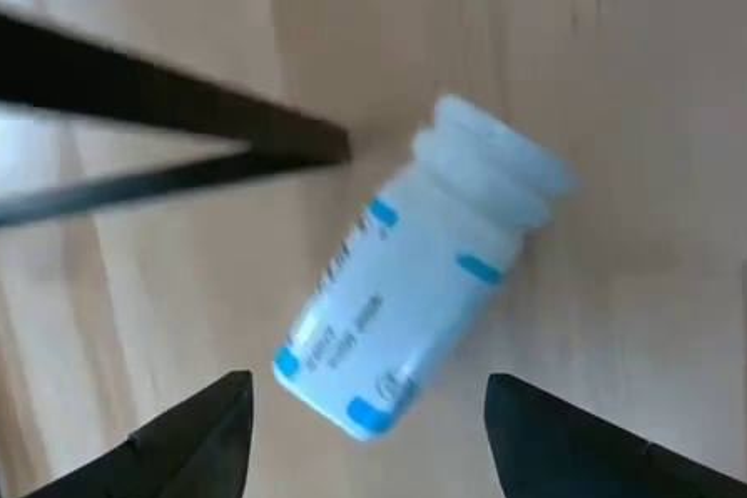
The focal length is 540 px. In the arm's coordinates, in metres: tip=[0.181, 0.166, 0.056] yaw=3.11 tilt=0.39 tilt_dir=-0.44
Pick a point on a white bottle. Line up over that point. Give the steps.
White bottle: pixel (421, 261)
Where the gripper would land: (405, 368)
Error right in the picture ≈ 0.003 m
Error up in the picture ≈ 0.025 m
Picture right, in the arm's axes = (cos(yaw), sin(yaw)) = (cos(3.11), sin(3.11)) = (-1.000, 0.032)
Picture up, in the arm's axes = (-sin(yaw), cos(yaw)) = (-0.032, -1.000)
Move = error right × picture right + error up × picture up = 0.003 × (-1.000, 0.032) + 0.025 × (-0.032, -1.000) = (-0.004, -0.025) m
New position = tip + move = (0.181, 0.166) + (-0.004, -0.025) = (0.177, 0.141) m
Distance to move = √((-0.004)² + (-0.025)²) = 0.025 m
Lined up before moving (within 0.02 m)? 0.025 ≥ 0.02, so no
